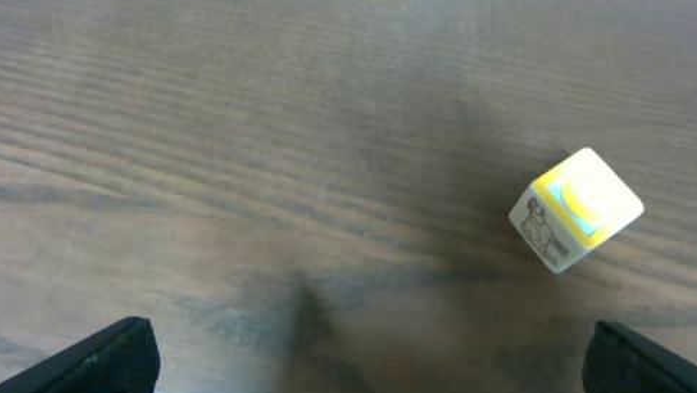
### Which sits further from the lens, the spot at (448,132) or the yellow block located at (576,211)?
It would be the spot at (448,132).

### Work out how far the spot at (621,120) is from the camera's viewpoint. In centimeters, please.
The spot at (621,120) sits about 21.2 cm away.

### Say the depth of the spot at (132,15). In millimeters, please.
It's 245 mm away.

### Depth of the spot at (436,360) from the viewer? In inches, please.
About 6.7 in.

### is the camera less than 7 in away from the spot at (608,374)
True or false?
true

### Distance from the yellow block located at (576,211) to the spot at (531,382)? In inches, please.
I'd say 2.5 in.

